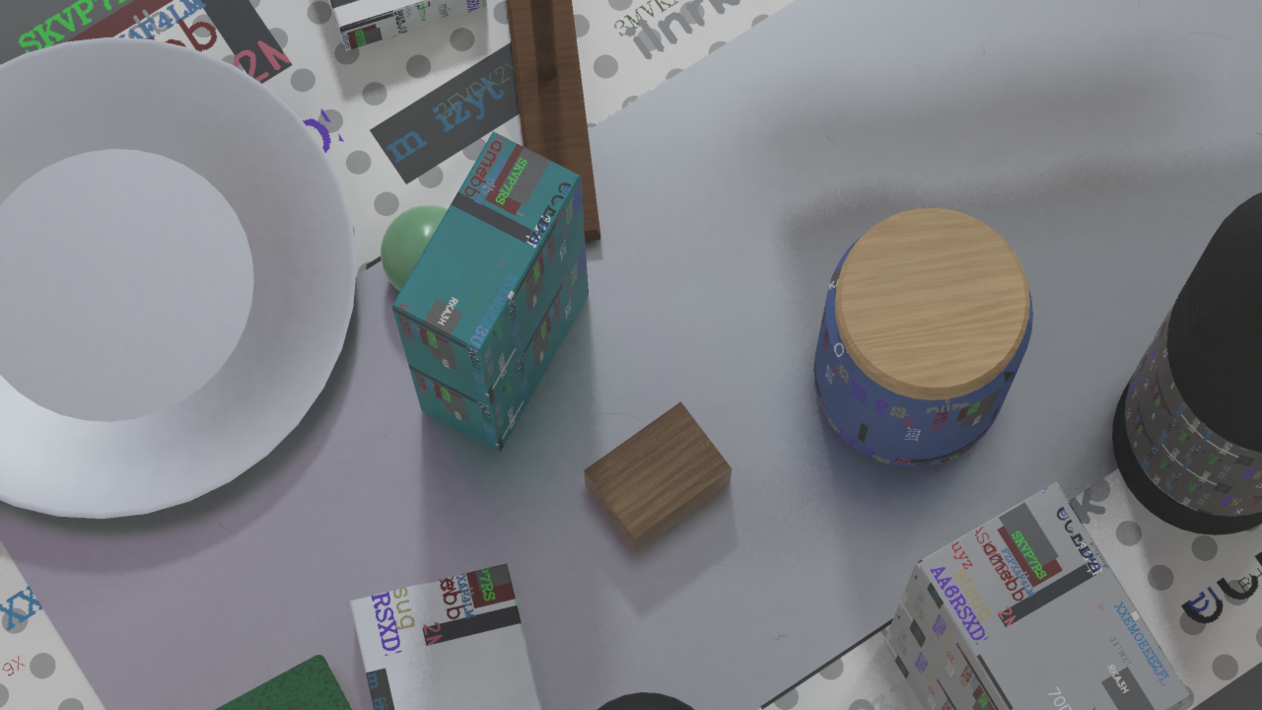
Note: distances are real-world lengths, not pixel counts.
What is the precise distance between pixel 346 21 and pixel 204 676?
30.1 cm

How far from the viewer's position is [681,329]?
1432mm

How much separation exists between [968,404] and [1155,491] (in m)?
0.117

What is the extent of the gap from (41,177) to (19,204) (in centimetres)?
1.6

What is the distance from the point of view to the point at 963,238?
131.1cm

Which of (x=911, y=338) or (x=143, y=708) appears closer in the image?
(x=911, y=338)

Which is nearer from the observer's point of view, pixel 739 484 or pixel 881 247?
pixel 881 247

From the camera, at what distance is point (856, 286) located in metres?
1.306

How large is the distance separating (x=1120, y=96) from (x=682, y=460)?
27.1cm

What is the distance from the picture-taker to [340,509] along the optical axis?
1.411 meters

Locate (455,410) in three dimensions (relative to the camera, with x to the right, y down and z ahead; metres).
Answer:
(-0.076, 0.024, 1.382)

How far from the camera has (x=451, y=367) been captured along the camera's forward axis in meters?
1.305

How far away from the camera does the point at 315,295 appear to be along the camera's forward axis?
1421mm

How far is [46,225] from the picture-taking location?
1442 mm

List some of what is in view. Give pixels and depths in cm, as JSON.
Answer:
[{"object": "box", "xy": [495, 291], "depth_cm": 125.7}, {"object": "jar", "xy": [922, 336], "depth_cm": 130.0}]

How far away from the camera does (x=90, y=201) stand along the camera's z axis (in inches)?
56.89

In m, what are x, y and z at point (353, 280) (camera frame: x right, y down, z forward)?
(-0.124, -0.033, 1.417)

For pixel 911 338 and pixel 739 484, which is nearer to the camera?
pixel 911 338
